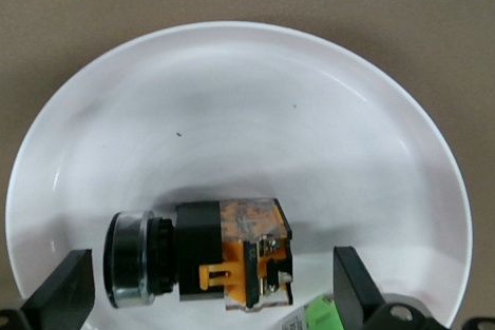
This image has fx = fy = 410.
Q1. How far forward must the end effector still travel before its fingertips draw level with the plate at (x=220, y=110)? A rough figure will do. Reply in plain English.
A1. For the fingertips to be even with the plate at (x=220, y=110), the arm must advance 1 cm.

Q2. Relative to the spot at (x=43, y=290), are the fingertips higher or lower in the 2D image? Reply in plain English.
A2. In the 2D image, the fingertips appear higher than the spot at (x=43, y=290).

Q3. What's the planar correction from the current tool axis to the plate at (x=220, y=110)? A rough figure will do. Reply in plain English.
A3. The alignment correction needed for the plate at (x=220, y=110) in the tool frame is 0 cm right and 6 cm up.

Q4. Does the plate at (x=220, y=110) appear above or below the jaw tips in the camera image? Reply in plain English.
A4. In the camera image, the plate at (x=220, y=110) is above the jaw tips.

